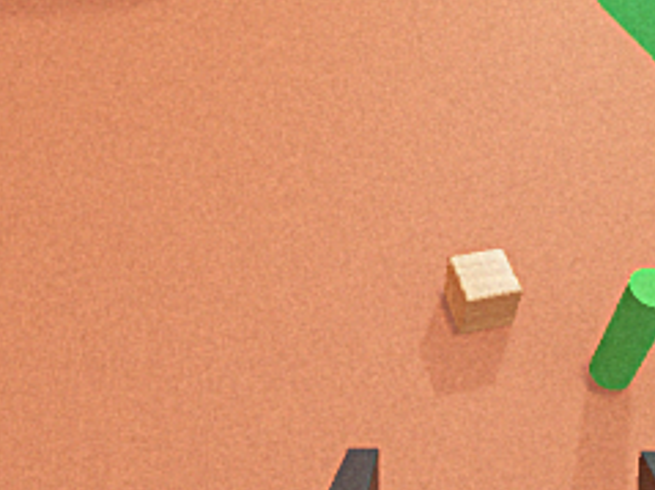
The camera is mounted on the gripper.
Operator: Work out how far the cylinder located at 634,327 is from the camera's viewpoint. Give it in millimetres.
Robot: 327 mm or so.
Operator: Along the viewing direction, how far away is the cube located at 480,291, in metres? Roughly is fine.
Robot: Close to 0.38 m.
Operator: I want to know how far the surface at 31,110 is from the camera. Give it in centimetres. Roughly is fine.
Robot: The surface at 31,110 sits about 55 cm away.
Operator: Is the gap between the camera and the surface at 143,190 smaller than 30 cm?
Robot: No
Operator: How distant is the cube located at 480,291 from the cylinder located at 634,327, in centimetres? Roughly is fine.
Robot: Somewhere around 9 cm.
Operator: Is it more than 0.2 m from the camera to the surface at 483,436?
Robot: Yes
